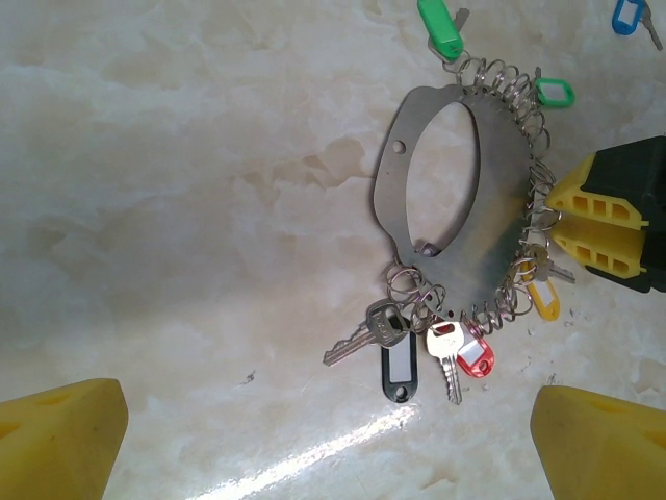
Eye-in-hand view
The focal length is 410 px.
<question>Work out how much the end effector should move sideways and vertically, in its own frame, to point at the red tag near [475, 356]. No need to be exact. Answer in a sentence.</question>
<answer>The in-plane displacement from the gripper axis to the red tag near [475, 356] amounts to 9 cm to the right and 10 cm down.</answer>
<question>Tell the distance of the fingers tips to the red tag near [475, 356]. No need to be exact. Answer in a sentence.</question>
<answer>The straight-line distance between the gripper tips and the red tag near [475, 356] is 19 cm.</answer>
